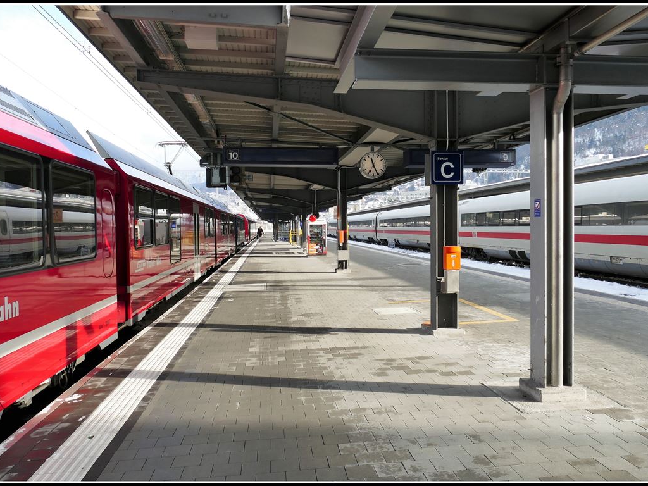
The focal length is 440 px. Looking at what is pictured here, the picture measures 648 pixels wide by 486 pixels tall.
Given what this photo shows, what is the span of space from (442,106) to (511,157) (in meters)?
4.91

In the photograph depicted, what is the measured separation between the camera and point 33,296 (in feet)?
13.4

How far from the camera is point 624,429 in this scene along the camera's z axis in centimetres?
371

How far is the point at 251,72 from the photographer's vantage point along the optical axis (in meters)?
7.19

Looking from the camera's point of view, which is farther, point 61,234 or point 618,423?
point 61,234

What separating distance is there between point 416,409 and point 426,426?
0.36 m

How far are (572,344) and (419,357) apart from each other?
204cm

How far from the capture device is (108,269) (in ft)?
20.1

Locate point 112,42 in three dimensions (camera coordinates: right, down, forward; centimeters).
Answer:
(-300, -286, 634)

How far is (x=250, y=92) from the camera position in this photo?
7239 millimetres

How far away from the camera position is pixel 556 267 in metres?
4.43

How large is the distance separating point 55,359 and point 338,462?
3.15 metres

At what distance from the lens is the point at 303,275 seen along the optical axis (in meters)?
16.6

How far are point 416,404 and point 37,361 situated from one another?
11.9 ft

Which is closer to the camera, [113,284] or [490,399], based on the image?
[490,399]

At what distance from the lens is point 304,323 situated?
27.2 feet

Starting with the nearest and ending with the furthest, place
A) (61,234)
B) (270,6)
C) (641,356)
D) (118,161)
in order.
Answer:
(270,6)
(61,234)
(641,356)
(118,161)

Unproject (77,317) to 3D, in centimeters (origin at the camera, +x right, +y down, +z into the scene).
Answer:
(-281, 86, 509)

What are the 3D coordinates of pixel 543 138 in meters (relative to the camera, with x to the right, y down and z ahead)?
(2.23, -1.06, 4.41)

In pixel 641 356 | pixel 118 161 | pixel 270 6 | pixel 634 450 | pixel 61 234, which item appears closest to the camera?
pixel 634 450

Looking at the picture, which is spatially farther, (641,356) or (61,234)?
(641,356)

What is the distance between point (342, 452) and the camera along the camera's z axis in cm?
343

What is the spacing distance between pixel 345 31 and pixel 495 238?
16.9 meters
